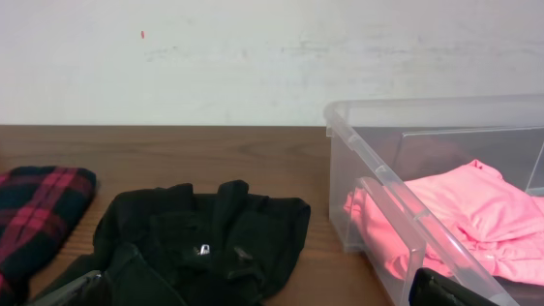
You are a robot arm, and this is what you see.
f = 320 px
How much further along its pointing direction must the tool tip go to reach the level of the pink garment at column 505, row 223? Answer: 15.7 cm
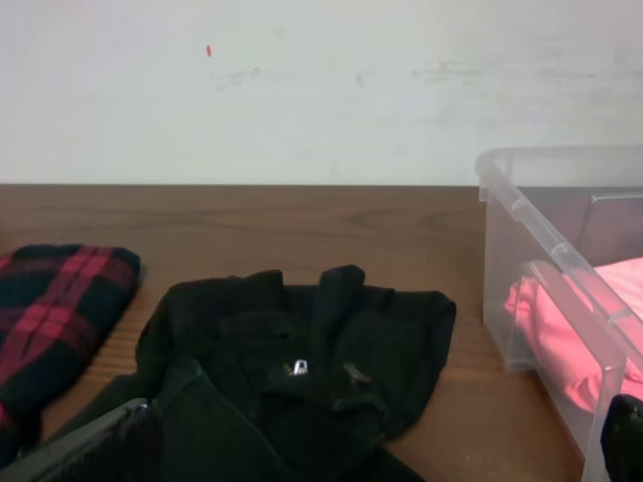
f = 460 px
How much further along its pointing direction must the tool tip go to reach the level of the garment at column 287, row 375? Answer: 11.7 cm
